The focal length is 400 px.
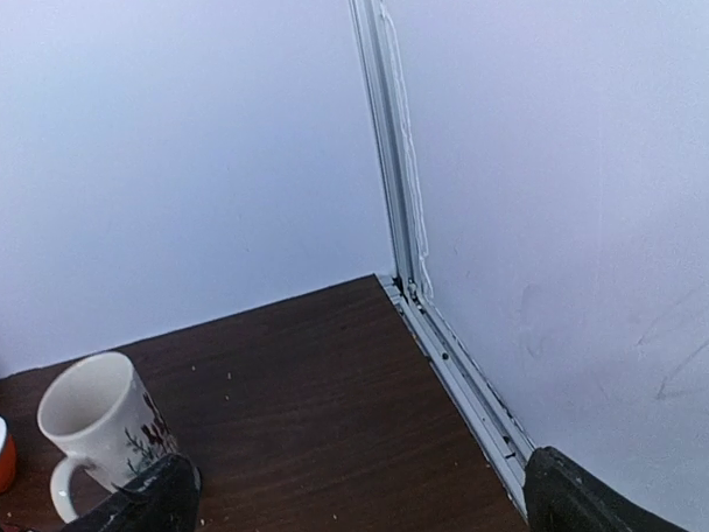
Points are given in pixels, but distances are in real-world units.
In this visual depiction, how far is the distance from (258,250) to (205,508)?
33.4 cm

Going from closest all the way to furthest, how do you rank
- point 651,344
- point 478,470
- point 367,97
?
point 651,344, point 478,470, point 367,97

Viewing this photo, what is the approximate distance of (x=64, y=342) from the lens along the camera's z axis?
510 millimetres

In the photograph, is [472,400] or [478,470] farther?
[472,400]

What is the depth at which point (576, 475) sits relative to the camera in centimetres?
7.2

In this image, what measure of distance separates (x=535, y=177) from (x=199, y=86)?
15.09 inches

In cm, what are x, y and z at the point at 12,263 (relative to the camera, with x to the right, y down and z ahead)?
(-50.9, -0.5, 43.6)

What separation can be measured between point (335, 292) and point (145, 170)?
306 mm

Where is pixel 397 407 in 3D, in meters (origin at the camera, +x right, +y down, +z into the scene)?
(0.041, 0.135, 0.361)

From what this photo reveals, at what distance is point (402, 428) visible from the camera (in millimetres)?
339

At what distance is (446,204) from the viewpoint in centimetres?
41.1

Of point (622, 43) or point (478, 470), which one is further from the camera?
point (478, 470)

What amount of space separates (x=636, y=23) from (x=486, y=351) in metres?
0.353

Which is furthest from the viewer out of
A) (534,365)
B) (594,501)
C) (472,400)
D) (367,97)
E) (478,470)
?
(367,97)

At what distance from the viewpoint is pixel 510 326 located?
1.119ft

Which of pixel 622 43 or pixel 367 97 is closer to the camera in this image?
pixel 622 43

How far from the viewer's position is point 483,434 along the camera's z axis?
327 millimetres

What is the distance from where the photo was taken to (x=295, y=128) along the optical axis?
0.467 m

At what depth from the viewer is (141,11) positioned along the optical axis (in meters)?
0.353

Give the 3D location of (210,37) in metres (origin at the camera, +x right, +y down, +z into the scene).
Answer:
(-0.169, -0.267, 0.391)

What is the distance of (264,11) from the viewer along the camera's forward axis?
0.391 metres

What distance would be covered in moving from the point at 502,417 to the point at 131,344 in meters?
0.519

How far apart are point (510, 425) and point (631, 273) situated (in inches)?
9.67
